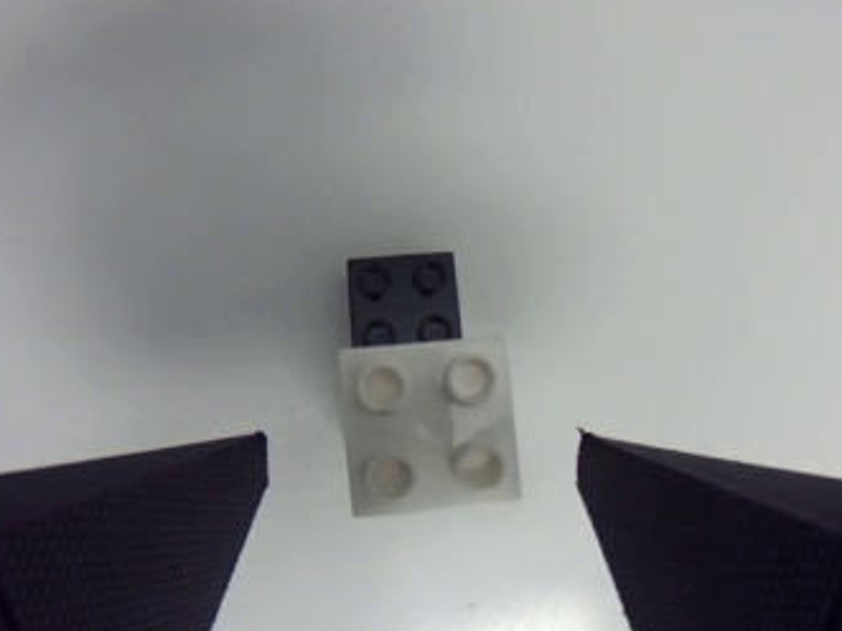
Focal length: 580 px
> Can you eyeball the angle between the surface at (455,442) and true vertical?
about 82 deg
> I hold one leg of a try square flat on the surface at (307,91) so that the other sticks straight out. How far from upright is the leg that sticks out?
about 0 deg
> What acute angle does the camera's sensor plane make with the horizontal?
about 10 deg
